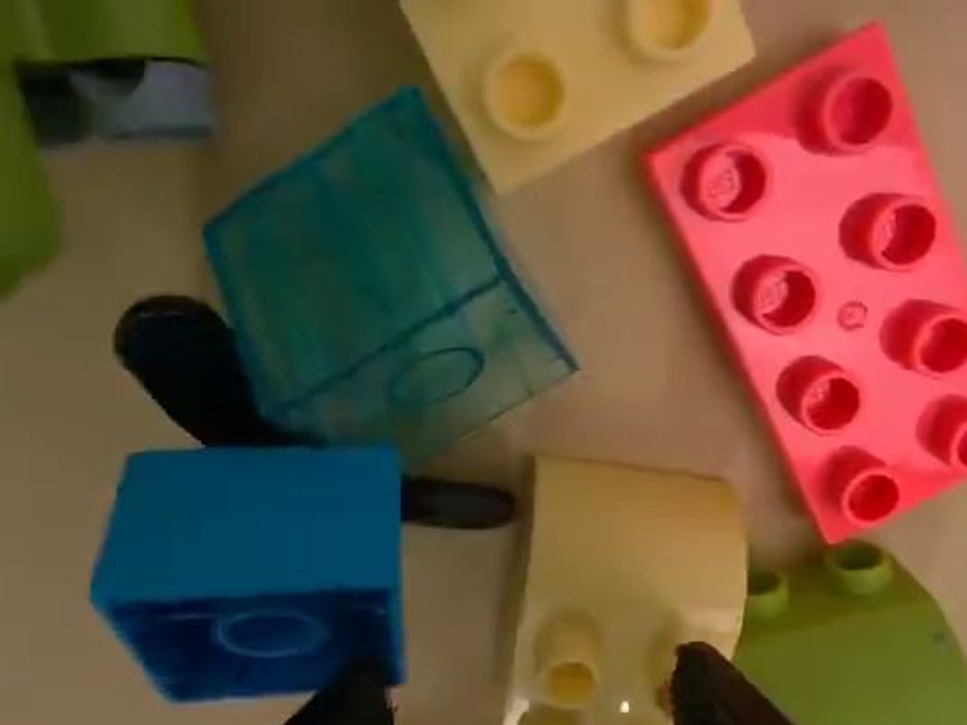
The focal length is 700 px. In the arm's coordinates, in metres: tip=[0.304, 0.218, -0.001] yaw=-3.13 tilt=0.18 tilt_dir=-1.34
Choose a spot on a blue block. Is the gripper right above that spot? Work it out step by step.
Blue block: at (251, 565)
Going straight down, the gripper lands at: (533, 686)
Error right in the picture ≈ -0.032 m
Error up in the picture ≈ 0.023 m
Picture right, in the arm's axes = (cos(yaw), sin(yaw)) = (cos(-3.13), sin(-3.13)) = (-1.000, -0.012)
Picture up, in the arm's axes = (-sin(yaw), cos(yaw)) = (0.012, -1.000)
Move = error right × picture right + error up × picture up = -0.032 × (-1.000, -0.012) + 0.023 × (0.012, -1.000) = (0.032, -0.023) m
New position = tip + move = (0.304, 0.218) + (0.032, -0.023) = (0.336, 0.195) m
Length of the move = √(0.032² + (-0.023)²) = 0.039 m
Lined up (within 0.02 m)? 0.039 ≥ 0.02, so no
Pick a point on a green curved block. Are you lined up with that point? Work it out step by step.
Green curved block: at (889, 686)
Going straight down, the gripper lands at: (533, 686)
Error right in the picture ≈ 0.051 m
Error up in the picture ≈ -0.003 m
Picture right, in the arm's axes = (cos(yaw), sin(yaw)) = (cos(-3.13), sin(-3.13)) = (-1.000, -0.012)
Picture up, in the arm's axes = (-sin(yaw), cos(yaw)) = (0.012, -1.000)
Move = error right × picture right + error up × picture up = 0.051 × (-1.000, -0.012) + (-0.003) × (0.012, -1.000) = (-0.051, 0.002) m
New position = tip + move = (0.304, 0.218) + (-0.051, 0.002) = (0.253, 0.220) m
Length of the move = √((-0.051)² + 0.002²) = 0.051 m
Lined up (within 0.02 m)? 0.051 ≥ 0.02, so no
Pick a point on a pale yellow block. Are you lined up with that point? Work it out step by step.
Pale yellow block: at (638, 554)
Going straight down, the gripper lands at: (533, 686)
Error right in the picture ≈ 0.014 m
Error up in the picture ≈ 0.017 m
Picture right, in the arm's axes = (cos(yaw), sin(yaw)) = (cos(-3.13), sin(-3.13)) = (-1.000, -0.012)
Picture up, in the arm's axes = (-sin(yaw), cos(yaw)) = (0.012, -1.000)
Move = error right × picture right + error up × picture up = 0.014 × (-1.000, -0.012) + 0.017 × (0.012, -1.000) = (-0.014, -0.017) m
New position = tip + move = (0.304, 0.218) + (-0.014, -0.017) = (0.290, 0.201) m
Length of the move = √((-0.014)² + (-0.017)²) = 0.022 m
Lined up (within 0.02 m)? 0.022 ≥ 0.02, so no
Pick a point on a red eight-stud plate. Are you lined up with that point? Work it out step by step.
Red eight-stud plate: at (846, 285)
Going straight down, the gripper lands at: (533, 686)
Error right in the picture ≈ 0.041 m
Error up in the picture ≈ 0.054 m
Picture right, in the arm's axes = (cos(yaw), sin(yaw)) = (cos(-3.13), sin(-3.13)) = (-1.000, -0.012)
Picture up, in the arm's axes = (-sin(yaw), cos(yaw)) = (0.012, -1.000)
Move = error right × picture right + error up × picture up = 0.041 × (-1.000, -0.012) + 0.054 × (0.012, -1.000) = (-0.040, -0.054) m
New position = tip + move = (0.304, 0.218) + (-0.040, -0.054) = (0.264, 0.164) m
Length of the move = √((-0.040)² + (-0.054)²) = 0.067 m
Lined up (within 0.02 m)? 0.067 ≥ 0.02, so no
